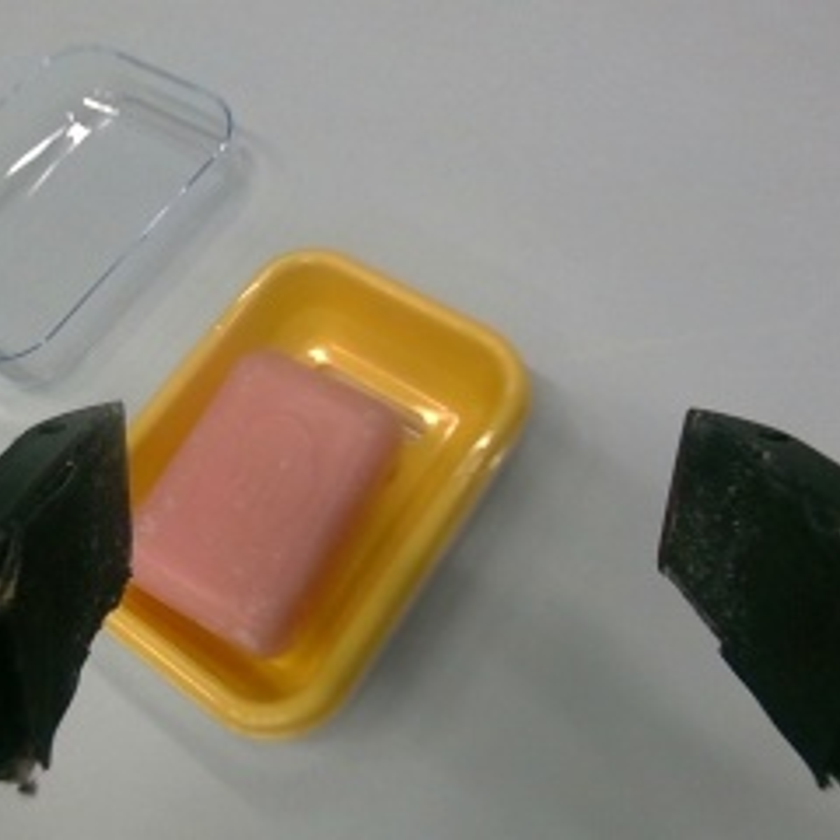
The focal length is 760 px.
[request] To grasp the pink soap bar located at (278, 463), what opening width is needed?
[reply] 5.0 centimeters
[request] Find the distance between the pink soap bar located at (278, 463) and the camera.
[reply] 20.6 centimeters
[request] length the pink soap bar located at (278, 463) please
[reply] 7.5 centimeters
